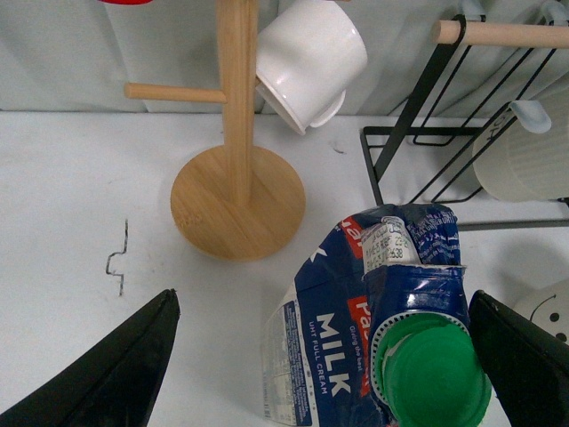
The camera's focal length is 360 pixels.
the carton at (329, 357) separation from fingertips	87 mm
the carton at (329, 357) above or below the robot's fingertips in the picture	below
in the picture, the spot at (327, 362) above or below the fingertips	below
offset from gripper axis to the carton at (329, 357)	13 mm to the right and 77 mm down
